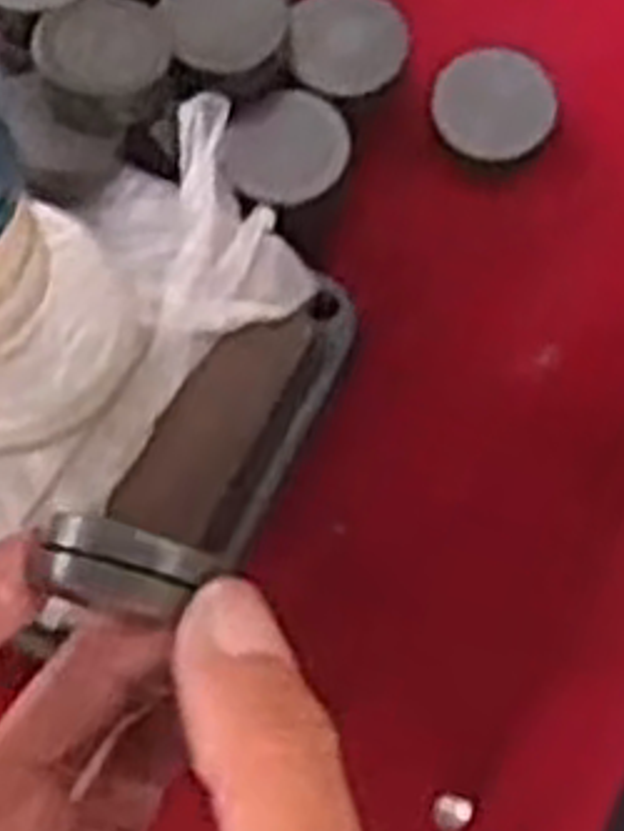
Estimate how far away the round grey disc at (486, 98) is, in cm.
46.1
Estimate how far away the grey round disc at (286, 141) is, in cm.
44.2
